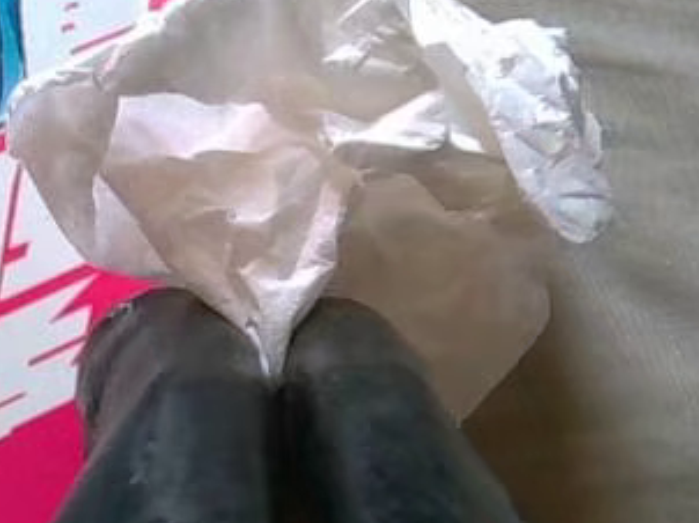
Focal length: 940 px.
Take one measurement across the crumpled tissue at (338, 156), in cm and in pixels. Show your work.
Real size ≈ 6.0 cm
Edge pixels: (128, 36), (542, 274)
Size in pixels = √((542 − 128)² + (274 − 36)²) = 478 px
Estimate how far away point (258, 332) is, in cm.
9.7
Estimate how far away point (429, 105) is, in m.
0.10
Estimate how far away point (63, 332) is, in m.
0.12
